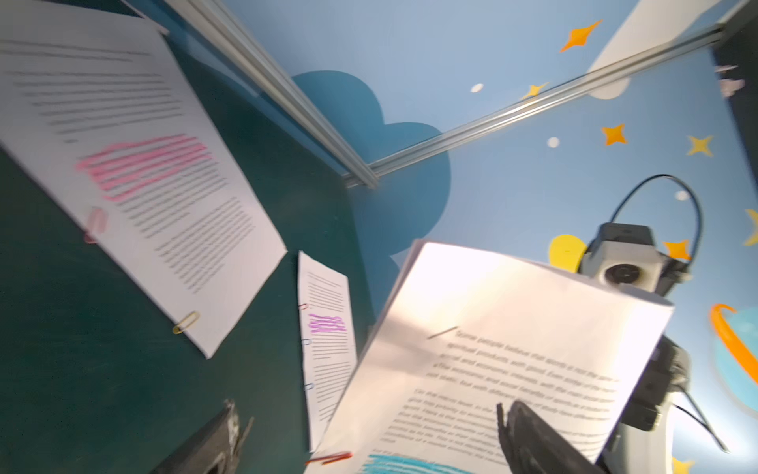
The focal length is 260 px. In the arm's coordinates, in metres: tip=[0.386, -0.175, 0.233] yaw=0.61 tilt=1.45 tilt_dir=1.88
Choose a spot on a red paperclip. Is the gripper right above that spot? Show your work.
Red paperclip: pixel (346, 455)
Spot straight below the gripper: (33, 459)
Error right in the picture ≈ 0.057 m
Error up in the picture ≈ -0.002 m
Picture right, in the arm's axes = (cos(yaw), sin(yaw)) = (cos(0.61), sin(0.61)) = (0.820, 0.573)
Picture up, in the arm's axes = (-sin(yaw), cos(yaw)) = (-0.573, 0.820)
Move = error right × picture right + error up × picture up = 0.057 × (0.820, 0.573) + (-0.002) × (-0.573, 0.820) = (0.048, 0.031) m
Target = tip + move = (0.386, -0.175) + (0.048, 0.031) = (0.434, -0.144) m
Length of the move = √(0.048² + 0.031²) = 0.057 m
Lined up (within 0.02 m)? 0.057 ≥ 0.02, so no
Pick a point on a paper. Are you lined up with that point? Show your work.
Paper: pixel (109, 132)
Spot straight below the gripper: (33, 459)
Error right in the picture ≈ -0.099 m, ignoring height (the point only appears right of the landing spot because of the viewpoint)
Error up in the picture ≈ 0.208 m
Picture right, in the arm's axes = (cos(yaw), sin(yaw)) = (cos(0.61), sin(0.61)) = (0.820, 0.573)
Picture up, in the arm's axes = (-sin(yaw), cos(yaw)) = (-0.573, 0.820)
Move = error right × picture right + error up × picture up = -0.099 × (0.820, 0.573) + 0.208 × (-0.573, 0.820) = (-0.200, 0.114) m
Target = tip + move = (0.386, -0.175) + (-0.200, 0.114) = (0.186, -0.061) m
Length of the move = √((-0.200)² + 0.114²) = 0.230 m
Lined up (within 0.02 m)? 0.230 ≥ 0.02, so no
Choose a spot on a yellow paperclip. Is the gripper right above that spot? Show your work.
Yellow paperclip: pixel (180, 330)
Spot straight below the gripper: (33, 459)
Error right in the picture ≈ 0.040 m
Error up in the picture ≈ 0.101 m
Picture right, in the arm's axes = (cos(yaw), sin(yaw)) = (cos(0.61), sin(0.61)) = (0.820, 0.573)
Picture up, in the arm's axes = (-sin(yaw), cos(yaw)) = (-0.573, 0.820)
Move = error right × picture right + error up × picture up = 0.040 × (0.820, 0.573) + 0.101 × (-0.573, 0.820) = (-0.025, 0.106) m
Target = tip + move = (0.386, -0.175) + (-0.025, 0.106) = (0.361, -0.069) m
Length of the move = √((-0.025)² + 0.106²) = 0.109 m
Lined up (within 0.02 m)? 0.109 ≥ 0.02, so no
